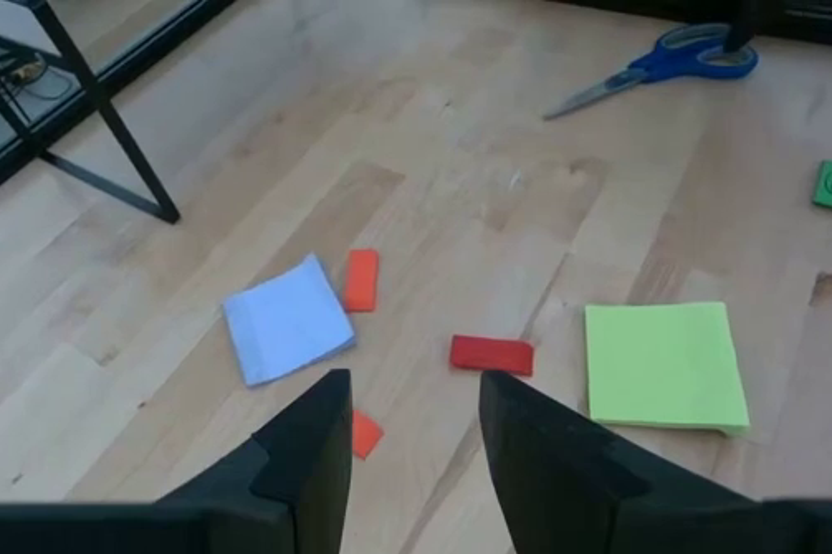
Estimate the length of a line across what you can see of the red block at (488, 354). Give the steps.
Actual size ~ 4.7 cm
Endpoints: (452, 350), (531, 359)
Apparent size = sqrt((531 - 452)**2 + (359 - 350)**2) = 80 px
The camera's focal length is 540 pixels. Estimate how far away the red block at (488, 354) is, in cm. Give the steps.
Depth = focal length * actual size / apparent size = 540 * 4.7 / 80 = 31.7 cm
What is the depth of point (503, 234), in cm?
38.3
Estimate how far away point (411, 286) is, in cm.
36.9
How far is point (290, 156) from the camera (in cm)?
46.6
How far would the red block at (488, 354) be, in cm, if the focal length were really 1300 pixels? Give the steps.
Depth = focal length * actual size / apparent size = 1300 * 4.7 / 80 = 76.4 cm
